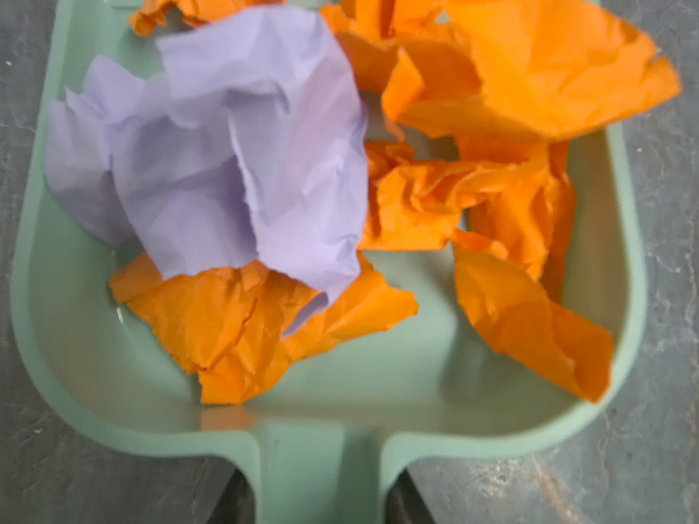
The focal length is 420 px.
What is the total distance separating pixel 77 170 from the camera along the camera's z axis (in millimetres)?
91

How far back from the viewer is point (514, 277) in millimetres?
100

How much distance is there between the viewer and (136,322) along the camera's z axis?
0.114 meters

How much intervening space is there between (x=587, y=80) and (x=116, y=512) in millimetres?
203

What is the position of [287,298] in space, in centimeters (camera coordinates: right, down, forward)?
(-1.6, 0.8, 10.4)

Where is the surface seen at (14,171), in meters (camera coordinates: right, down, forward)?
(-0.150, -0.038, 0.175)

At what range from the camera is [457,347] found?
0.383ft

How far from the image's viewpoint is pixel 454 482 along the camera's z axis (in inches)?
6.74

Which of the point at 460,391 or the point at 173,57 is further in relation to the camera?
the point at 460,391

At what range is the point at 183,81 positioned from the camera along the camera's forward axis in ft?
0.209

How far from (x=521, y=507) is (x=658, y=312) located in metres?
0.091

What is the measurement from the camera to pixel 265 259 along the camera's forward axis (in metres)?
0.082

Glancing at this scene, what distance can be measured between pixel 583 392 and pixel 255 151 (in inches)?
3.04

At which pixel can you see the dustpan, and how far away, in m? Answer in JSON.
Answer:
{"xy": [37, 309], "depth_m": 0.089}

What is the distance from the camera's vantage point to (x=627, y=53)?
0.083 meters

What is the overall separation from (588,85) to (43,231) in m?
0.121

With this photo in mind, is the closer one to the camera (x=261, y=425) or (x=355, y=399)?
(x=261, y=425)

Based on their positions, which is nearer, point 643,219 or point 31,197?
point 31,197
